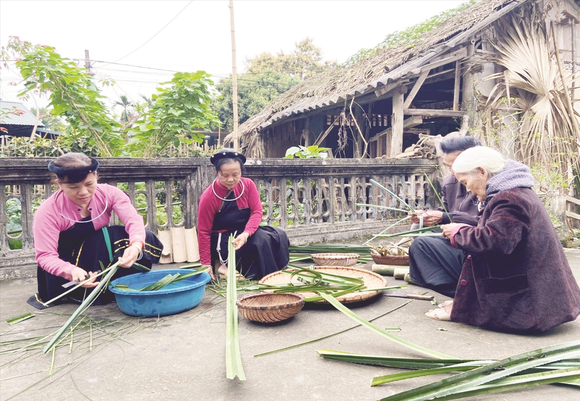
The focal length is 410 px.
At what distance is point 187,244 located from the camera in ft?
15.1

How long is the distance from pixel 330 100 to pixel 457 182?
4139 millimetres

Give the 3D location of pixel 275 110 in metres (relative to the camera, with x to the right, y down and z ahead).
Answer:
(-0.37, -2.31, 10.58)

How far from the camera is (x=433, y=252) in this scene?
3223mm

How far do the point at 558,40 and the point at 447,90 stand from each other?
2.24m

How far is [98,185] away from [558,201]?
603 cm

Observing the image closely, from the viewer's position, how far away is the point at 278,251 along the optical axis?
397 cm

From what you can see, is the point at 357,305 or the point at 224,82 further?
the point at 224,82

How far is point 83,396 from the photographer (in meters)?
1.88

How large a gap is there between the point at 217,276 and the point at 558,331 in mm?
2724

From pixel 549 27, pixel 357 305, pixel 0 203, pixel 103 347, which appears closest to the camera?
pixel 103 347

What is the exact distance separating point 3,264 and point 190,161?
2.02m

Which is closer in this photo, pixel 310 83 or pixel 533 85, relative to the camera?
pixel 533 85

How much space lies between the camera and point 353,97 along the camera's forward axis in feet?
23.1

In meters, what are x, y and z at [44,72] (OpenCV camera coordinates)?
(-3.05, -1.58, 5.14)

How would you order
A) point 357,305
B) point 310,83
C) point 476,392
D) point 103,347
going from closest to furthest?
1. point 476,392
2. point 103,347
3. point 357,305
4. point 310,83

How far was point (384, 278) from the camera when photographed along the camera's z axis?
3627 mm

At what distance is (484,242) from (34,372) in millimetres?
2523

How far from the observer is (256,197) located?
12.9 ft

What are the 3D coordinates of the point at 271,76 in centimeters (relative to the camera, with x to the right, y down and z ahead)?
(-112, -756, 2523)

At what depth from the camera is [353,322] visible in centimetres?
281

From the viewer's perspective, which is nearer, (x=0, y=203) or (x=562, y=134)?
(x=0, y=203)

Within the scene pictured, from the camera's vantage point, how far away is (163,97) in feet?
20.0
